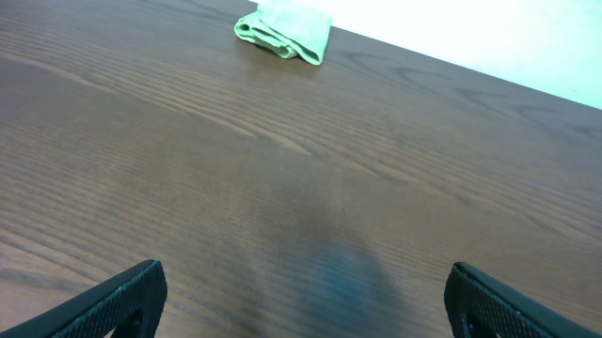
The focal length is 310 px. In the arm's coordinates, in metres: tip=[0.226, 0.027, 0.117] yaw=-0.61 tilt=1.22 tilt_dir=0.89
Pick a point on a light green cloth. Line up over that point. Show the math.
Light green cloth: pixel (287, 27)
Spot straight below the gripper: below the image
Gap right in the image ~ -0.007 m
Gap up in the image ~ 0.405 m
Image right, in the arm's axes = (cos(yaw), sin(yaw)) = (cos(-0.61), sin(-0.61)) = (0.820, -0.573)
Image up, in the arm's axes = (-sin(yaw), cos(yaw)) = (0.573, 0.820)
Move = gap right * image right + gap up * image up = -0.007 * (0.820, -0.573) + 0.405 * (0.573, 0.820) = (0.226, 0.336) m
Target = tip + move = (0.226, 0.027) + (0.226, 0.336) = (0.452, 0.363) m
Length of the move = sqrt(0.226**2 + 0.336**2) = 0.405 m
Already lined up (within 0.02 m)? 0.405 >= 0.02, so no
